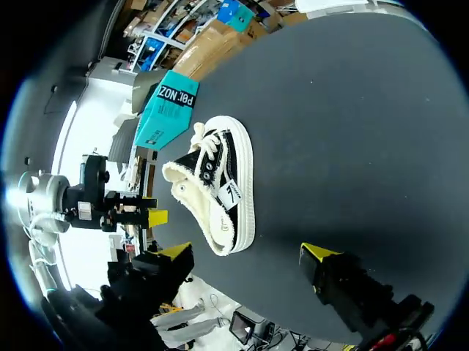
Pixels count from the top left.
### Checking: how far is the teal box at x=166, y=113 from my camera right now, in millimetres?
409 millimetres.

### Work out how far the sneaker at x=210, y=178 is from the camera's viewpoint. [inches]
8.6 inches.

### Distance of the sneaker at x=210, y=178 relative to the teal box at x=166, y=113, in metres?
0.354 metres.

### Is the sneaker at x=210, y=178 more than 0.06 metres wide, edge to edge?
Yep.

